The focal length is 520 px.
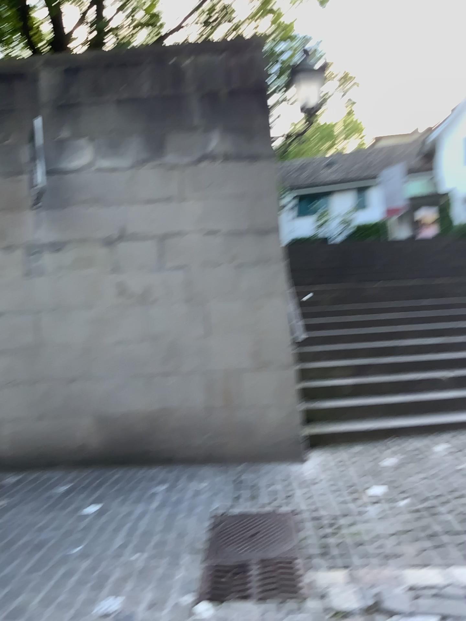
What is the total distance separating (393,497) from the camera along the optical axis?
3.35 m

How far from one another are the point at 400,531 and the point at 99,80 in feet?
13.3

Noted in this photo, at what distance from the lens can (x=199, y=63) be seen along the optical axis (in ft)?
14.0

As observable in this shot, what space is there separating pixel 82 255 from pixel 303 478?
249 cm

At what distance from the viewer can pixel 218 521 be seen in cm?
314

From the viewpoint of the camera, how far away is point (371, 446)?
4387 millimetres

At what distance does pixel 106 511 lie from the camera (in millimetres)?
3340

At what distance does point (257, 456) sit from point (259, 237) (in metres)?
1.77

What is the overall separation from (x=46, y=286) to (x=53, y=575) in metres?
2.35

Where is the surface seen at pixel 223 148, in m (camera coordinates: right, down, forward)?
(-0.07, -1.29, 4.25)

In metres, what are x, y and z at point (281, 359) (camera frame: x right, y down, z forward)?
(0.40, 0.45, 4.17)

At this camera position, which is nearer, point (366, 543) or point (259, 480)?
point (366, 543)

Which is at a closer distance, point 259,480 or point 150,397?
point 259,480

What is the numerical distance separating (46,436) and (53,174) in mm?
2175

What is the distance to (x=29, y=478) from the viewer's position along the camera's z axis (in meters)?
4.05

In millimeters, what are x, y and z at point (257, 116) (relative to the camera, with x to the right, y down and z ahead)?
(209, -1548, 4258)

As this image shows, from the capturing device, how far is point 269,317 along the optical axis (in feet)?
13.8

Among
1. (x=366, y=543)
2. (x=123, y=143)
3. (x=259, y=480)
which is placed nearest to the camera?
(x=366, y=543)

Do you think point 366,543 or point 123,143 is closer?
point 366,543

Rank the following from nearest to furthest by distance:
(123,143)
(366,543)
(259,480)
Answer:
(366,543) → (259,480) → (123,143)

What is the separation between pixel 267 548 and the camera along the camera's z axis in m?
2.79

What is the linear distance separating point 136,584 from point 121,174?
120 inches

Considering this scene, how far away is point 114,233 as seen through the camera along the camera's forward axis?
4.28 meters
